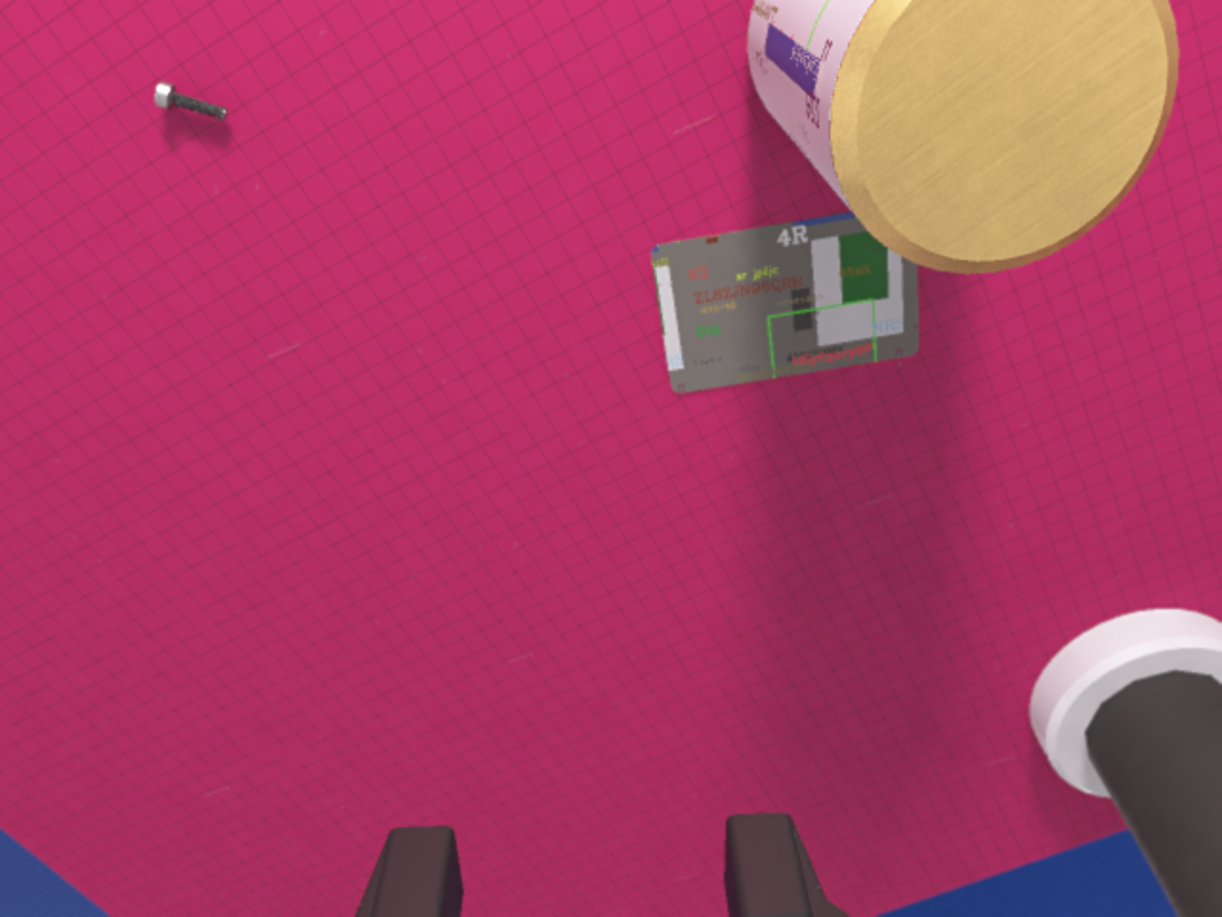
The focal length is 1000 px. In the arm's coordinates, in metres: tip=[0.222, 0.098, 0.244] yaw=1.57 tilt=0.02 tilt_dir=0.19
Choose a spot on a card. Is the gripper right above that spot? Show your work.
Card: at (783, 302)
Going straight down, the gripper lands at: (588, 278)
Error right in the picture ≈ 0.065 m
Error up in the picture ≈ -0.011 m
Picture right, in the arm's axes = (cos(yaw), sin(yaw)) = (cos(1.57), sin(1.57)) = (0.001, 1.000)
Picture up, in the arm's axes = (-sin(yaw), cos(yaw)) = (-1.000, 0.001)
Move = error right × picture right + error up × picture up = 0.065 × (0.001, 1.000) + (-0.011) × (-1.000, 0.001) = (0.011, 0.065) m
New position = tip + move = (0.222, 0.098) + (0.011, 0.065) = (0.233, 0.163) m
Length of the move = √(0.011² + 0.065²) = 0.066 m
Lined up (within 0.02 m)? 0.066 ≥ 0.02, so no
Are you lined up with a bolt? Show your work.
Bolt: at (186, 102)
Going straight down, the gripper lands at: (588, 278)
Error right in the picture ≈ -0.116 m
Error up in the picture ≈ 0.061 m
Picture right, in the arm's axes = (cos(yaw), sin(yaw)) = (cos(1.57), sin(1.57)) = (0.001, 1.000)
Picture up, in the arm's axes = (-sin(yaw), cos(yaw)) = (-1.000, 0.001)
Move = error right × picture right + error up × picture up = -0.116 × (0.001, 1.000) + 0.061 × (-1.000, 0.001) = (-0.061, -0.116) m
New position = tip + move = (0.222, 0.098) + (-0.061, -0.116) = (0.161, -0.018) m
Length of the move = √((-0.061)² + (-0.116)²) = 0.131 m
Lined up (within 0.02 m)? 0.131 ≥ 0.02, so no
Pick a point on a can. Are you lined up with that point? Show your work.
Can: at (970, 115)
Going straight down, the gripper lands at: (588, 278)
Error right in the picture ≈ 0.075 m
Error up in the picture ≈ 0.072 m
Picture right, in the arm's axes = (cos(yaw), sin(yaw)) = (cos(1.57), sin(1.57)) = (0.001, 1.000)
Picture up, in the arm's axes = (-sin(yaw), cos(yaw)) = (-1.000, 0.001)
Move = error right × picture right + error up × picture up = 0.075 × (0.001, 1.000) + 0.072 × (-1.000, 0.001) = (-0.072, 0.075) m
New position = tip + move = (0.222, 0.098) + (-0.072, 0.075) = (0.150, 0.173) m
Length of the move = √((-0.072)² + 0.075²) = 0.104 m
Lined up (within 0.02 m)? 0.104 ≥ 0.02, so no
